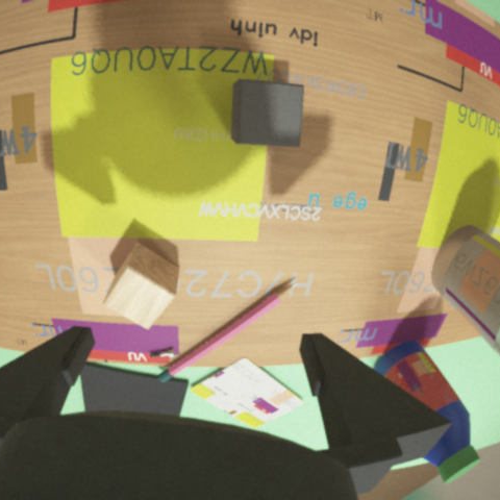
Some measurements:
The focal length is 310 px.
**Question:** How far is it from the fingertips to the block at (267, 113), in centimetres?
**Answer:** 9.1

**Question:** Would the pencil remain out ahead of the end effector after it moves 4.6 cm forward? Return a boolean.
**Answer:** True

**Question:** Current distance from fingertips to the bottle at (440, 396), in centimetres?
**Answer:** 18.5

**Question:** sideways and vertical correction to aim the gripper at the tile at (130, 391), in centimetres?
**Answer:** 6.2 to the left, 11.4 down

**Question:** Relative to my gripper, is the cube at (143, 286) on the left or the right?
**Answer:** left

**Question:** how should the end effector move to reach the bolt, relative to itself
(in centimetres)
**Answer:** 2.9 to the left, 6.9 down, 6.6 forward

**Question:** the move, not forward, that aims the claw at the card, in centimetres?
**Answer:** 2.9 to the right, 12.1 down

